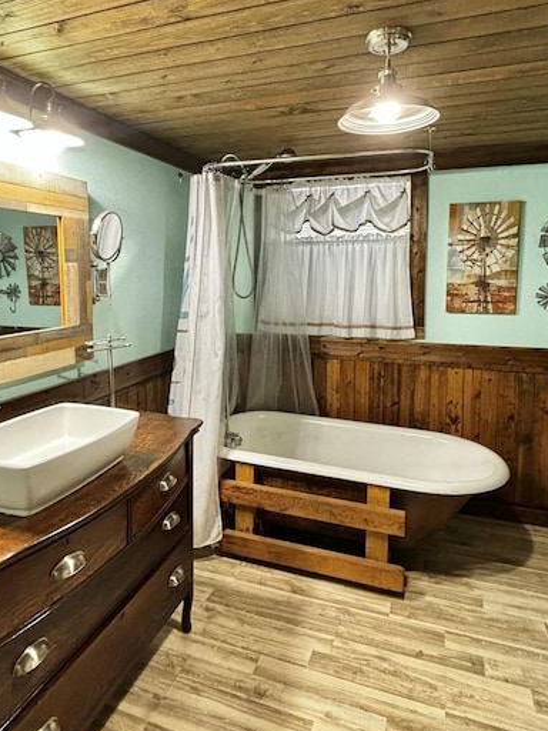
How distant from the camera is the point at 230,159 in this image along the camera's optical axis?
275cm

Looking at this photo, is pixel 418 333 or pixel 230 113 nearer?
pixel 230 113

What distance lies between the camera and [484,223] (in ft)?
9.70

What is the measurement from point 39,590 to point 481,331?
2798mm

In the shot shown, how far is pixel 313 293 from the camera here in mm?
3234

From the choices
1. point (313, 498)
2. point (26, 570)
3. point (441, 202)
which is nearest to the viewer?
point (26, 570)

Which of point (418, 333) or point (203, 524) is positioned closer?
point (203, 524)

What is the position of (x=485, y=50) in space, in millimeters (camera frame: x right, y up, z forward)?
(702, 1057, 1495)

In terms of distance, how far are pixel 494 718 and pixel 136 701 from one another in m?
1.26

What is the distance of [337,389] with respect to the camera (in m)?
3.38

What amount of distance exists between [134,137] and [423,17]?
1525mm

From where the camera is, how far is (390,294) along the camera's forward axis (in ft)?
10.4

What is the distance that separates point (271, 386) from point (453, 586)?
4.85ft

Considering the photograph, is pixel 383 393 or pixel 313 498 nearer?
pixel 313 498

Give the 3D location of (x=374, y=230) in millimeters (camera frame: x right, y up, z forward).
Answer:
(667, 934, 3128)

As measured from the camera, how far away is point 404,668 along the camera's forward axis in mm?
2034

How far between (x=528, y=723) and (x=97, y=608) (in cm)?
152

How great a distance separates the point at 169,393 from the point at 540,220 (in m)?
2.48

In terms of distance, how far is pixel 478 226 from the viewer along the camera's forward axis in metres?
2.97

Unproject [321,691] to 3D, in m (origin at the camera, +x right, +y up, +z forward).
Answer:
(0.16, -1.17, 1.91)

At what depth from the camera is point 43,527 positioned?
120cm

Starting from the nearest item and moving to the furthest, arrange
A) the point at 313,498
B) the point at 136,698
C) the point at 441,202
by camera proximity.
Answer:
the point at 136,698 < the point at 313,498 < the point at 441,202

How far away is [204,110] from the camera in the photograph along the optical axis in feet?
6.56
